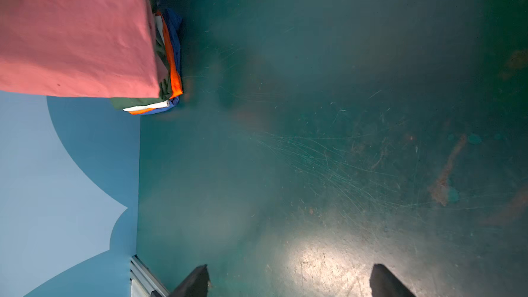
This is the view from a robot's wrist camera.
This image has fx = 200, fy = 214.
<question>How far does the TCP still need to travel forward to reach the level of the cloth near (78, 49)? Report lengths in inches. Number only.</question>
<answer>8.8</answer>
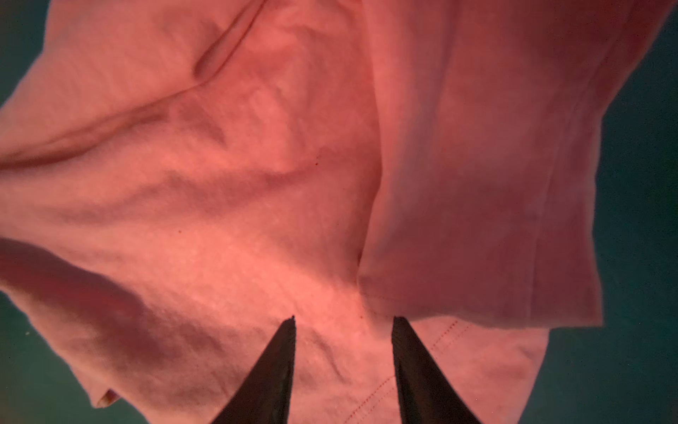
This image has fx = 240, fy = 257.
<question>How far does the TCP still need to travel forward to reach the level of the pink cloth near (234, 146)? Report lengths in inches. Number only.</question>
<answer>2.1</answer>
